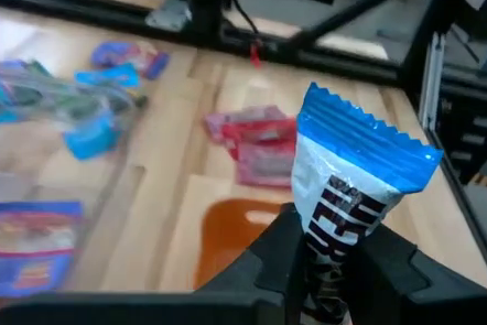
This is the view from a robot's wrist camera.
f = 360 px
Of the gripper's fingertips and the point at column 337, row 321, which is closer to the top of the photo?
The gripper's fingertips are closer to the top edge than the point at column 337, row 321.
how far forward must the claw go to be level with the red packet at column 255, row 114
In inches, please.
14.4 in more.
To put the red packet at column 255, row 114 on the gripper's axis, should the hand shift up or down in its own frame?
Move the gripper down.
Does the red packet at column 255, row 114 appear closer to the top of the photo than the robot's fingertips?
Yes.
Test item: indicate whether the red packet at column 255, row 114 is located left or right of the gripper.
Pretty sure it's left.
